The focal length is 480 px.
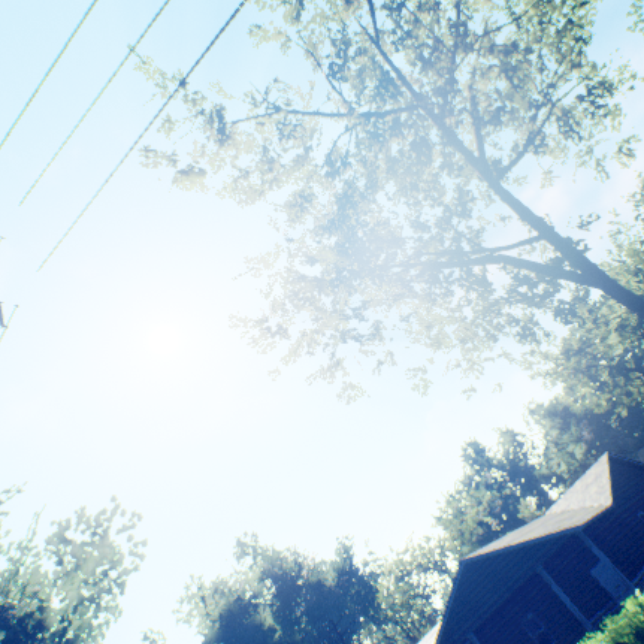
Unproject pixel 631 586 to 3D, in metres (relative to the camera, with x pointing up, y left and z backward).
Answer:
(-10.00, -11.92, -18.64)

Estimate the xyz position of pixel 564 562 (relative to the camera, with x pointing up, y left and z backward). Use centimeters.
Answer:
(-1212, -1247, -2492)

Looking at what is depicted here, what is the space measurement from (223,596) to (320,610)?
1601cm

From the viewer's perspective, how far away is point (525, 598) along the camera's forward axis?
1030 inches

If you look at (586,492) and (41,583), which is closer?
(41,583)

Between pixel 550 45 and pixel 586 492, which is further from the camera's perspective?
pixel 586 492

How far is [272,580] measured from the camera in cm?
8177

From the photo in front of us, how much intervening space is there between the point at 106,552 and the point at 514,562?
56.9 ft

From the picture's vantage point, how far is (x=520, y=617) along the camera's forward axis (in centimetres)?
2626

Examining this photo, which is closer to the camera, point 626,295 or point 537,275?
point 626,295

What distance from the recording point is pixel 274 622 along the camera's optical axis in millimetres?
78843

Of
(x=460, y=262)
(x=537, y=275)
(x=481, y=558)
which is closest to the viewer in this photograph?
(x=537, y=275)

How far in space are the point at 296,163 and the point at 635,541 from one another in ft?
76.1

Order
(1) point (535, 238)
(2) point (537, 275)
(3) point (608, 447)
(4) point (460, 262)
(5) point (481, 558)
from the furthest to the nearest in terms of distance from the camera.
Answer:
(3) point (608, 447)
(5) point (481, 558)
(4) point (460, 262)
(2) point (537, 275)
(1) point (535, 238)

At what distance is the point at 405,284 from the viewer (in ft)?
73.7

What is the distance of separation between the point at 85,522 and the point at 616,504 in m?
24.7

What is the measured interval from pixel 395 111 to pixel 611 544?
22.7 metres

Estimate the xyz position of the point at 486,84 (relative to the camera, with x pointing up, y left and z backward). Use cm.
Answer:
(1002, -692, -1902)

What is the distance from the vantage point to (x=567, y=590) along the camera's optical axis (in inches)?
974

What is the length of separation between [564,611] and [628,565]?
4.25 m

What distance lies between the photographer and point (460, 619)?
23399 mm

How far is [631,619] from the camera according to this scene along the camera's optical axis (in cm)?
1179

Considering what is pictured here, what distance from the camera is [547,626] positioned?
996 inches
